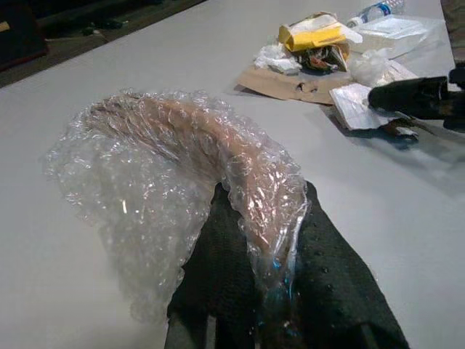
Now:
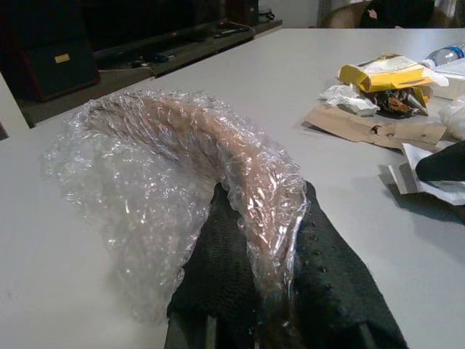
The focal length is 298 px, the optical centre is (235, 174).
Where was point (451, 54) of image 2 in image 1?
[379, 11]
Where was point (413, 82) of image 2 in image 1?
[330, 40]
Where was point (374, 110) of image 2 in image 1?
[297, 68]
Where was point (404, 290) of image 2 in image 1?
hidden
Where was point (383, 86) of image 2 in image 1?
[304, 44]
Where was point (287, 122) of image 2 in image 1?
[218, 84]
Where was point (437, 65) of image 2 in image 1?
[366, 22]
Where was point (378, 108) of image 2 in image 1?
[300, 67]
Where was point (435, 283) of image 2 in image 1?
hidden
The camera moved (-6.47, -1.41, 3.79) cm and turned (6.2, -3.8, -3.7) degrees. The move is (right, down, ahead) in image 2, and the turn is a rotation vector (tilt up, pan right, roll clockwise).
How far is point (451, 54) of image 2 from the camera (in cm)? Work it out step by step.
Match in image 1: (379, 11)
Lens distortion: small
Without the rotation = (379, 11) rotated by (-6.2, 3.8, 3.7) degrees = (405, 56)
Parallax in x = 405 − 451 = -46 px
Pixels from centre = 405 − 235 = 170 px
Depth = (focal length × move right − pixels from centre × move ahead) ÷ parallax = (298 × (-6.47) − 170 × 3.79) ÷ (-46) = (-1928.06 − 644.3) ÷ (-46) = -2572.36 ÷ (-46) = 55.9 cm
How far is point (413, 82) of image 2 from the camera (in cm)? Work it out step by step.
Match in image 1: (330, 40)
Lens distortion: small
Without the rotation = (330, 40) rotated by (-6.2, 3.8, 3.7) degrees = (355, 81)
Parallax in x = 355 − 413 = -58 px
Pixels from centre = 355 − 235 = 120 px
Depth = (focal length × move right − pixels from centre × move ahead) ÷ parallax = (298 × (-6.47) − 120 × 3.79) ÷ (-58) = (-1928.06 − 454.8) ÷ (-58) = -2382.86 ÷ (-58) = 41.1 cm
